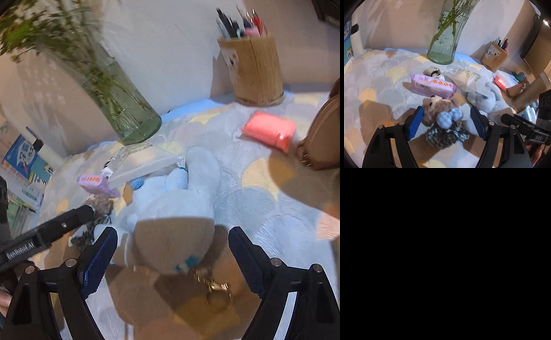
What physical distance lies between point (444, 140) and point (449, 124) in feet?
0.096

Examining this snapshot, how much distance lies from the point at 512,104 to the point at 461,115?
271mm

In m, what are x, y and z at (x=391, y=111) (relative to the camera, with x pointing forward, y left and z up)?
(0.113, 0.099, -0.046)

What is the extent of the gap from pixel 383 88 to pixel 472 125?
0.663 ft

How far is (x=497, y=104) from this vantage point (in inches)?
5.60

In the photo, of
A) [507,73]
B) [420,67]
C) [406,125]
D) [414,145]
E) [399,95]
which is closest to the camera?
[406,125]

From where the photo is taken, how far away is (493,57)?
0.899 feet

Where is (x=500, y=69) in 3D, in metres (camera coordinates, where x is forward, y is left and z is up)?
(0.401, -0.331, 0.105)

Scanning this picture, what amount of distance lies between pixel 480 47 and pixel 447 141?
36.4 centimetres

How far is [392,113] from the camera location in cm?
11.1

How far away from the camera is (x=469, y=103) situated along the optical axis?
0.175m

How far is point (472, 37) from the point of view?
26.4 cm

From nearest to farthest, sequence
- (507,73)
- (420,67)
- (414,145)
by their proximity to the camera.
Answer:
(414,145) → (420,67) → (507,73)

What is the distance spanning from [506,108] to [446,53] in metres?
0.224

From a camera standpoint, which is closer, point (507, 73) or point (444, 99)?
point (444, 99)

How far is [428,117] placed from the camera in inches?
4.45

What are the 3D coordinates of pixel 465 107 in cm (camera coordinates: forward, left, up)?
(16.6, -4.2, -4.7)

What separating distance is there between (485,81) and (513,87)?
126 millimetres

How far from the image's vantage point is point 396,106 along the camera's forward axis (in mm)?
122

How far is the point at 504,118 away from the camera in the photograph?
4.24 inches

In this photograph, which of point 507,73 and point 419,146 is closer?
point 419,146

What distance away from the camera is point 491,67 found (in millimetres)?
304
